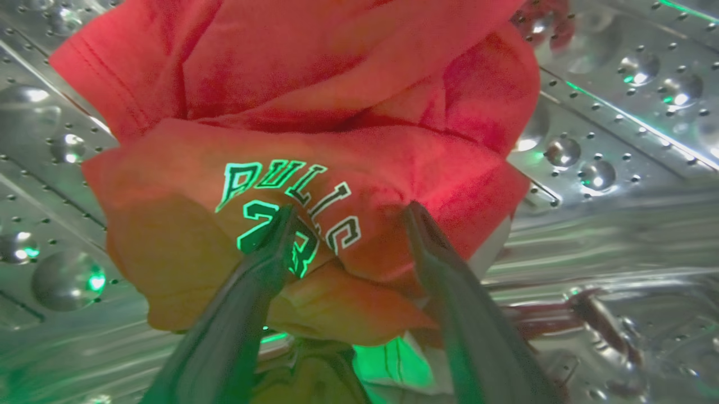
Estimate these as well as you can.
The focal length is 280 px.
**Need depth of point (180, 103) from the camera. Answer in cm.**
14.5 cm

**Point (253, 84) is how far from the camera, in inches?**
5.7 in

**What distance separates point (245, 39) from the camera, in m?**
0.137 m

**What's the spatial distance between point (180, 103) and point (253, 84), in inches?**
1.6 in

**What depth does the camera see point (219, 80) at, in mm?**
142 mm

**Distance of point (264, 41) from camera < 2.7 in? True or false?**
false

